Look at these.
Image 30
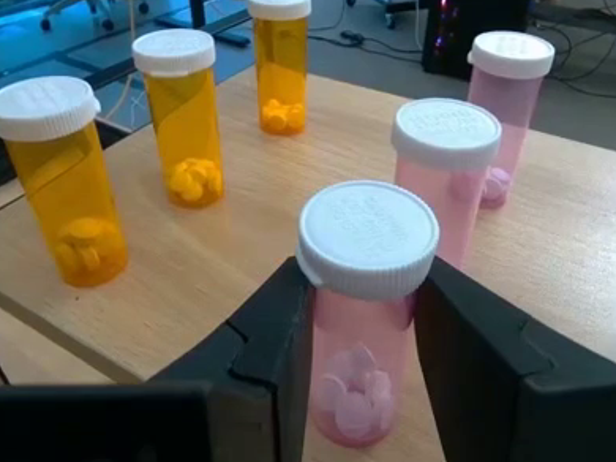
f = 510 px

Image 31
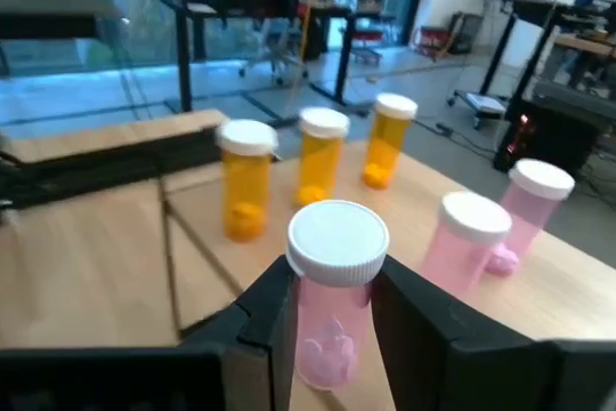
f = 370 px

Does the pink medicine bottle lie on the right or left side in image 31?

Right

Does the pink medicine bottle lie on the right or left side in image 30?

Right

